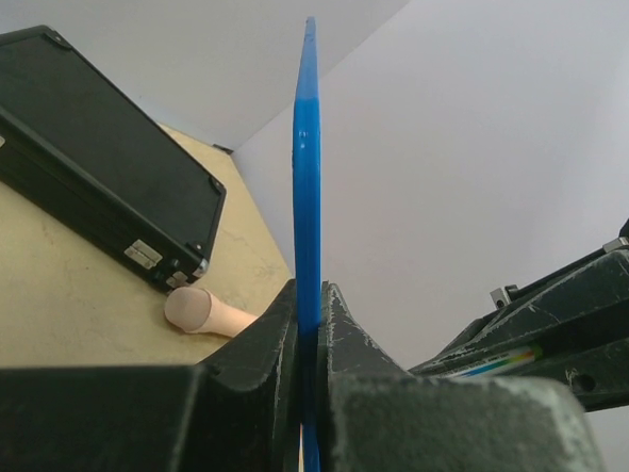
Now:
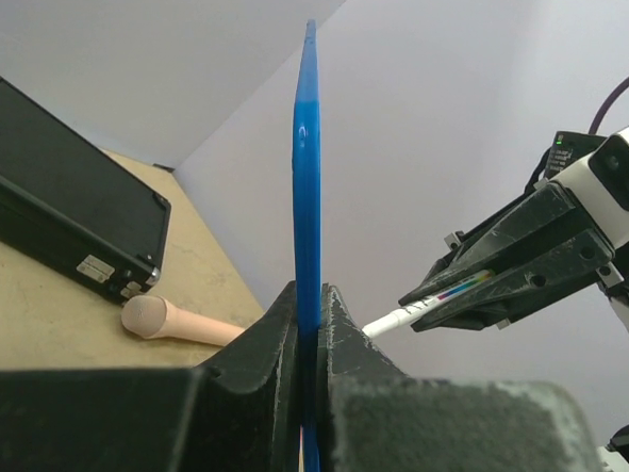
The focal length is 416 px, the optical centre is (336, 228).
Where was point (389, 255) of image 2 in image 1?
[449, 265]
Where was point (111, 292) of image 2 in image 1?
[156, 280]
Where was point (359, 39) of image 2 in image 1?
[439, 27]
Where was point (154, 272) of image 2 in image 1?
[202, 263]
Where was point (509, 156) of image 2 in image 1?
[601, 169]
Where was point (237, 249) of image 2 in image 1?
[289, 241]
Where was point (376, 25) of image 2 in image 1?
[460, 11]
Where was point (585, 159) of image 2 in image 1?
out of view
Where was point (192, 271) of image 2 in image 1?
[241, 260]
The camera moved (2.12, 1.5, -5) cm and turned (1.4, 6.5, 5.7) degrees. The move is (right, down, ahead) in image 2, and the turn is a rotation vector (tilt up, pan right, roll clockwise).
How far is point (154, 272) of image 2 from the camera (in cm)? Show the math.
Match in image 1: (202, 263)
Lens distortion: small
With the camera's turn undone = (202, 263) rotated by (-1.4, -6.5, -5.7) degrees = (152, 291)
Disparity in y = 291 − 272 = 19 px
Pixels from centre = 291 − 228 = 63 px
Depth = (focal length × move down − pixels from centre × move ahead) / disparity = (416 × 1.5 − 63 × (-5)) / 19 = (624 − (-315)) / 19 = 939 / 19 = 49.4 cm
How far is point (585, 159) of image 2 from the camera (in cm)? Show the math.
Match in image 1: out of view, so can't triangulate
Estimated depth ≈ 26.9 cm
